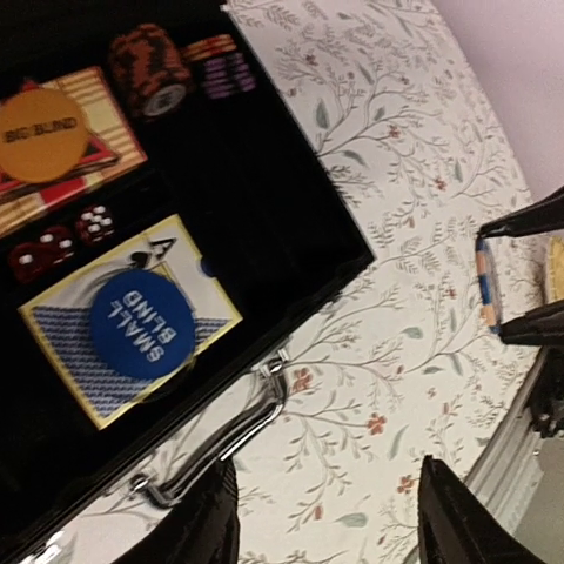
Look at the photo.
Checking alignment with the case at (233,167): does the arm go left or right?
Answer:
I'm going with left.
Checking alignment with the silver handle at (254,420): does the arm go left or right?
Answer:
I'm going with left.
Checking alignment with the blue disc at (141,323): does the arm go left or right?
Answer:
I'm going with left.
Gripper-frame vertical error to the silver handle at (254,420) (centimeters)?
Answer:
It's 7.8 cm down in the gripper's frame.
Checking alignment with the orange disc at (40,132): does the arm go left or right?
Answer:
I'm going with left.
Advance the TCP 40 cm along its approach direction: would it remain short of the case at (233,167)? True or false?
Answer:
False
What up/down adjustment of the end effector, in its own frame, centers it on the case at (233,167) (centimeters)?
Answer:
In the gripper's frame, the vertical correction needed to align with the case at (233,167) is 4.9 cm up.
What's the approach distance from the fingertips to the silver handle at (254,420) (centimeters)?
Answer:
Around 9.5 cm forward.
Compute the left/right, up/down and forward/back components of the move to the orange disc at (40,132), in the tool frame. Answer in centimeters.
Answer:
Shift 12.8 cm left, 8.5 cm up and 9.0 cm forward.
